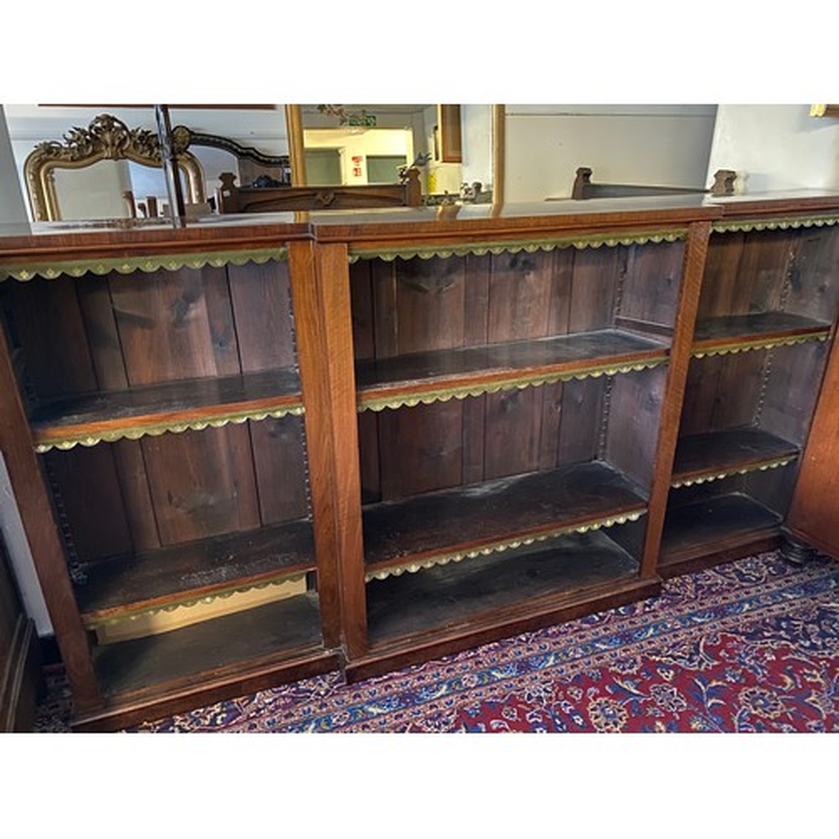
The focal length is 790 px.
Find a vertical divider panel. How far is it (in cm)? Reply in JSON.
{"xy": [333, 437], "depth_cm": 178.5}
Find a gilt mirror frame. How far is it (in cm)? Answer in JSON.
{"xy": [301, 158], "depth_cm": 360.1}
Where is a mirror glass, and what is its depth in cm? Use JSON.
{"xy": [398, 146], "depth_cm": 355.9}
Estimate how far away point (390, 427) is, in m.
2.093
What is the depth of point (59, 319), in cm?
176.1
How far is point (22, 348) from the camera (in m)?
1.752
